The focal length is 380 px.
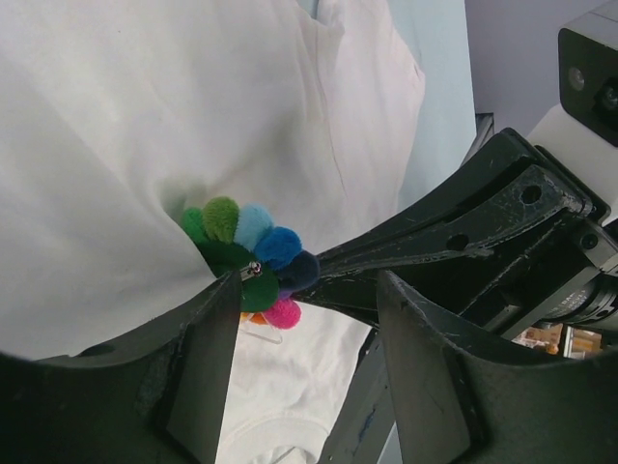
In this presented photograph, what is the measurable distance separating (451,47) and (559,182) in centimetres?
36.6

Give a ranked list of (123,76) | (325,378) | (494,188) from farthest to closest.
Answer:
(325,378) > (494,188) > (123,76)

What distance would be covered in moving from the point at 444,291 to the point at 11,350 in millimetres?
176

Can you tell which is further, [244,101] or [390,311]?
[244,101]

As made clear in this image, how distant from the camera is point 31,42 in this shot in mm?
121

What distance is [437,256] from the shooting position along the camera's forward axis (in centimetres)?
16.0

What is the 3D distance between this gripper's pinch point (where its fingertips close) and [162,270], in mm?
66

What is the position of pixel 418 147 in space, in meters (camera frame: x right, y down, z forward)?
(0.111, -0.092, 0.394)

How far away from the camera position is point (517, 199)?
0.494ft

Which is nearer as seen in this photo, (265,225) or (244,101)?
(265,225)

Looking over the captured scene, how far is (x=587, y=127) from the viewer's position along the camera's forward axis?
0.156 meters

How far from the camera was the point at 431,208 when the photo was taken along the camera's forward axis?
0.174 meters

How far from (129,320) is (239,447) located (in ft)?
0.374

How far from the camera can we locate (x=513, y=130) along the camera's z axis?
172mm

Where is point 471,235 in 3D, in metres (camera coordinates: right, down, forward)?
(0.066, 0.000, 0.156)

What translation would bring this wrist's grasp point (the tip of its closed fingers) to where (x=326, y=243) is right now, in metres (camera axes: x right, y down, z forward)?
(0.012, -0.012, 0.119)

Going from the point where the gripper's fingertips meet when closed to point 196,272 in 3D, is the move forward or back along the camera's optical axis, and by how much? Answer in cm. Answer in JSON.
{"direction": "forward", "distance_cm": 3.1}

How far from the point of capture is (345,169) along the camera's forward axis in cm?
27.9

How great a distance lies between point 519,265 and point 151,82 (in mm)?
171

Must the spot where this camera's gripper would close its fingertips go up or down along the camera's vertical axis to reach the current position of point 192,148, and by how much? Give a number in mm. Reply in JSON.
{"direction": "up", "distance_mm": 57}

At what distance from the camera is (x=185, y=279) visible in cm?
17.6

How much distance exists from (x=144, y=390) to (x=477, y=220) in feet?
0.455

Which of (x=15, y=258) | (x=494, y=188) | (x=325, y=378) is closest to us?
(x=15, y=258)

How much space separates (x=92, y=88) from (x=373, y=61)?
0.721 ft

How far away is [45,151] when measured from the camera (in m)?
0.127

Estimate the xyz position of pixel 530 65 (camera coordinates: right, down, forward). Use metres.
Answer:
(0.318, -0.247, 0.544)
